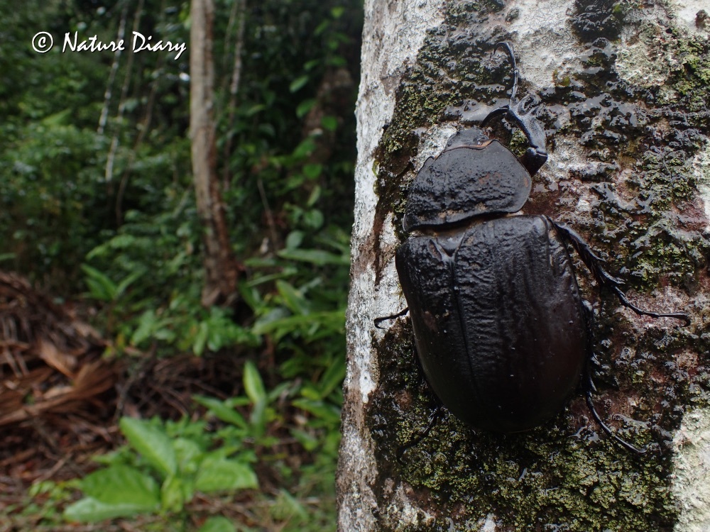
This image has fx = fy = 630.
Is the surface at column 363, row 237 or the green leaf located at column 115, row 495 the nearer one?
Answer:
The surface at column 363, row 237
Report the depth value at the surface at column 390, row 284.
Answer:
50.4 centimetres
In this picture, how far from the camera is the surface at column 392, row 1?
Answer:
53.0 centimetres
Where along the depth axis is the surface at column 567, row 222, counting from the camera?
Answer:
44.3 centimetres
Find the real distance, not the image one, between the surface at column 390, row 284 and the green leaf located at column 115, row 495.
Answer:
71.2 centimetres
